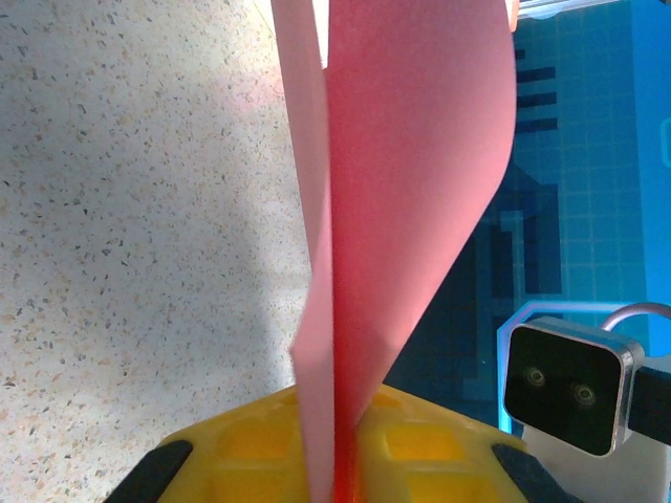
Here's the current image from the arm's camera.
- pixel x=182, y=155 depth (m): 0.246
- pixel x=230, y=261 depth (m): 0.292
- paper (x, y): x=409, y=189
